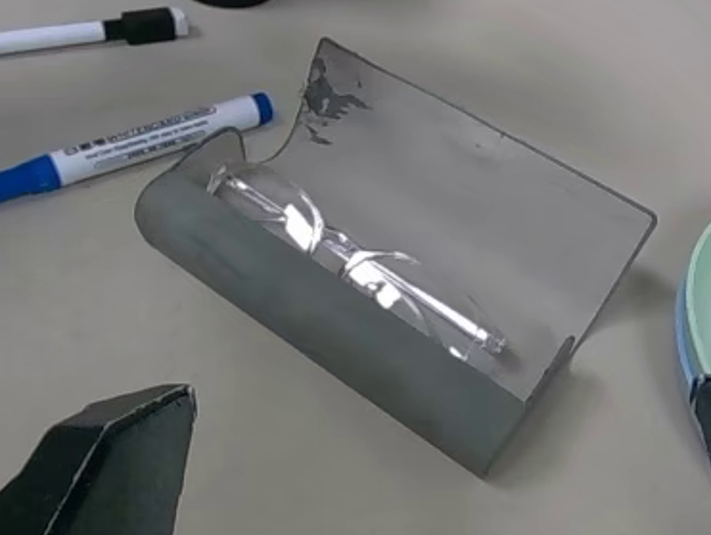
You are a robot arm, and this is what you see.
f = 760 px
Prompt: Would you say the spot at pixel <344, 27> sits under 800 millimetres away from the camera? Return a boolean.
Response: True

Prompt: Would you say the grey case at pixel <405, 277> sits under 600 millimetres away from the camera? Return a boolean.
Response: True

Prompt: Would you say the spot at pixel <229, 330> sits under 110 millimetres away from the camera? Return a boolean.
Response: False

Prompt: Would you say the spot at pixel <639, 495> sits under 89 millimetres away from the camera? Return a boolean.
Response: False

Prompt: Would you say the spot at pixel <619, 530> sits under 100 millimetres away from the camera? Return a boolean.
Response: False

